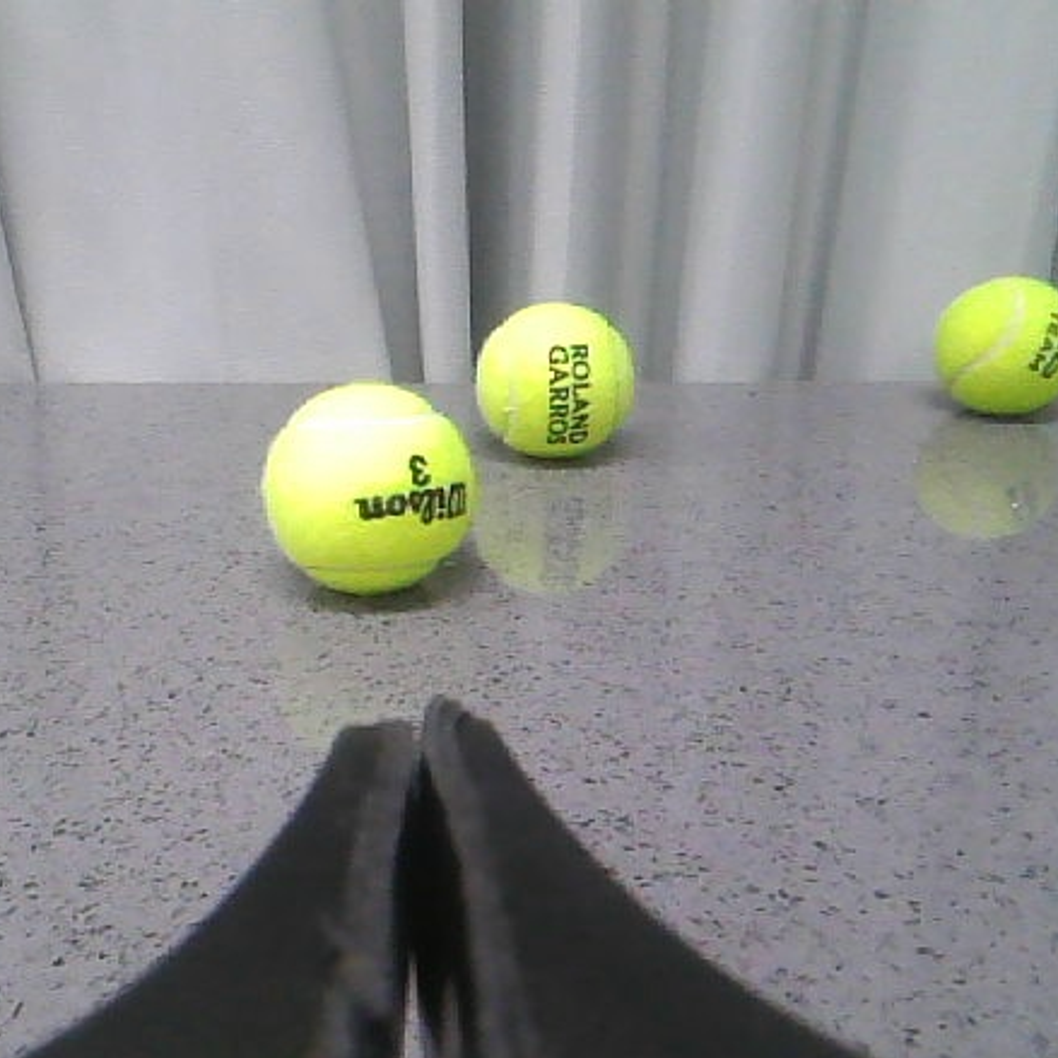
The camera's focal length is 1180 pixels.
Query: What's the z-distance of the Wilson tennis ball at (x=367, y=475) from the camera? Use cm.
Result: 35.4
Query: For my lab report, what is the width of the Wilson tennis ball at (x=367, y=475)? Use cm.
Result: 6.5
